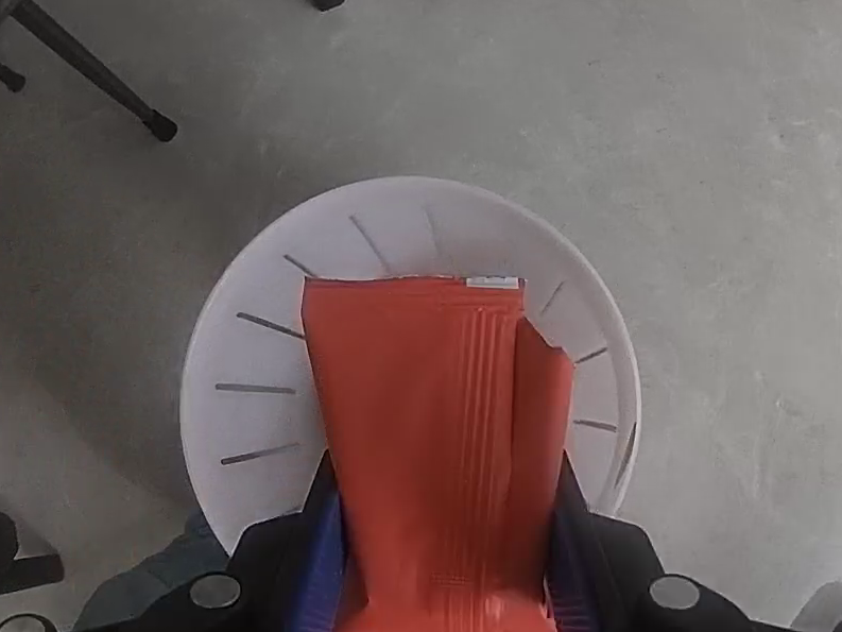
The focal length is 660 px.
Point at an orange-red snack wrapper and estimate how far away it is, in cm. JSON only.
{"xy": [432, 445], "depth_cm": 10.3}
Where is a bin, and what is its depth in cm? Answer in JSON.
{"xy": [254, 373], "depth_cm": 40.6}
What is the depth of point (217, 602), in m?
0.075
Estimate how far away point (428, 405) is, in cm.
10.5
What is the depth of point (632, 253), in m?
0.849
